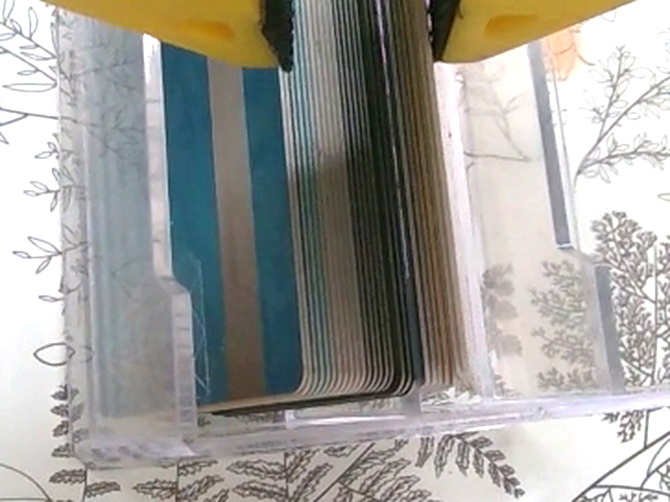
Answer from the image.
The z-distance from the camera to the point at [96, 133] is 6 in.
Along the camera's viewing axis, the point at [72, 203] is 6 in out.
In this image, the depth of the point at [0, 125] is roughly 6 in.
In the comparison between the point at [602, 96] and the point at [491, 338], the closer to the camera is the point at [491, 338].
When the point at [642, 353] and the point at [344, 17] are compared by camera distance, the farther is the point at [642, 353].
